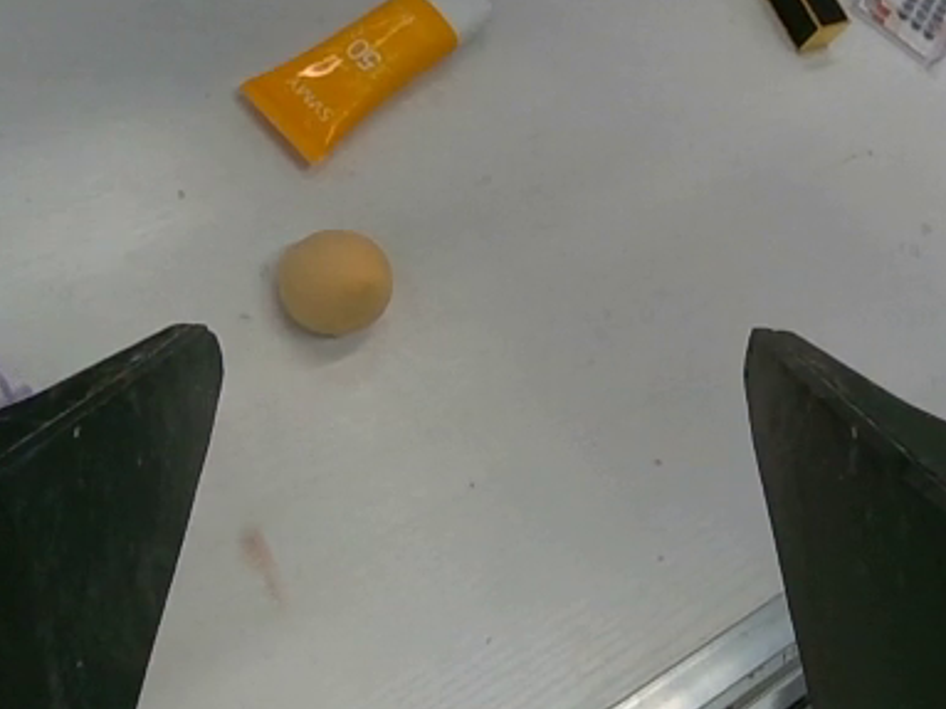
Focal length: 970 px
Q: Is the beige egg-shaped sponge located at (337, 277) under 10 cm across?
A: Yep
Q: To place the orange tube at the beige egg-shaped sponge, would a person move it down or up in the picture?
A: Down
